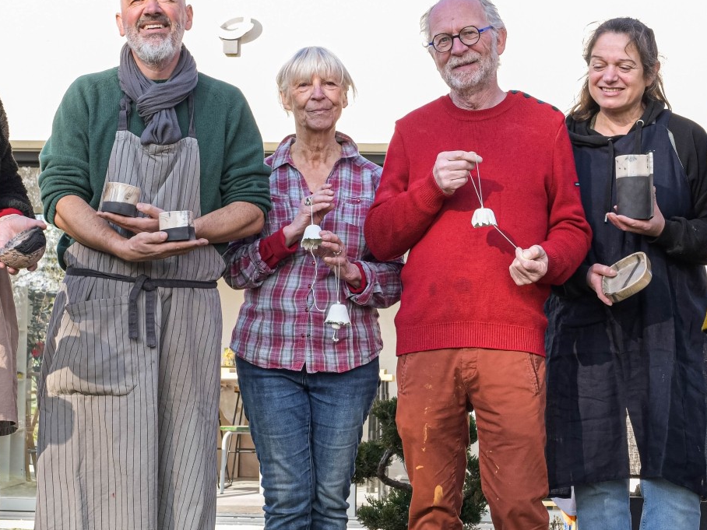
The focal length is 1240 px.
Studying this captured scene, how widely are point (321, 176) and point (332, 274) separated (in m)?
0.36

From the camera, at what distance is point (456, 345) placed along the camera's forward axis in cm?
367

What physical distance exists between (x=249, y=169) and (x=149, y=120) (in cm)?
35

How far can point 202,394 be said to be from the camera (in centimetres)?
395

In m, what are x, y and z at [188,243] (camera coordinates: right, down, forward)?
(-0.51, -0.06, 3.83)

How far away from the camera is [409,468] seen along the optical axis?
380 centimetres

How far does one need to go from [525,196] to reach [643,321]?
2.19 feet

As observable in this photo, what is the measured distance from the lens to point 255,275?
13.4 feet

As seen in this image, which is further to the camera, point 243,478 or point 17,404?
point 243,478

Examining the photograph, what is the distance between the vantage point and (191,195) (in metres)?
3.97

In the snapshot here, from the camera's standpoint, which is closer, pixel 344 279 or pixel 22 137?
pixel 344 279

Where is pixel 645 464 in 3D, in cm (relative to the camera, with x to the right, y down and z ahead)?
(97, 66, 408)

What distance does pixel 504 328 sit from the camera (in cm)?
366

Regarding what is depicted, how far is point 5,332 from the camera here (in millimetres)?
3949

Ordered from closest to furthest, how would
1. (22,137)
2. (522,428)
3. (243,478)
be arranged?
1. (522,428)
2. (22,137)
3. (243,478)

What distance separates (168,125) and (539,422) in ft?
4.89

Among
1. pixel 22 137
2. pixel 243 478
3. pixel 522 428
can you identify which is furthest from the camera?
pixel 243 478

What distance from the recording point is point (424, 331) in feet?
12.3

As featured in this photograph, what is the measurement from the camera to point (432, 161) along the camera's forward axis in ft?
12.5

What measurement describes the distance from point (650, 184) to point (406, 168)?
742 millimetres

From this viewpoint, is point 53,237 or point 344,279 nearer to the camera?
point 344,279

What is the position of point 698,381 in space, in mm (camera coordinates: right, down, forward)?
(1142, 389, 4094)

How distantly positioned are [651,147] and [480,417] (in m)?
1.08
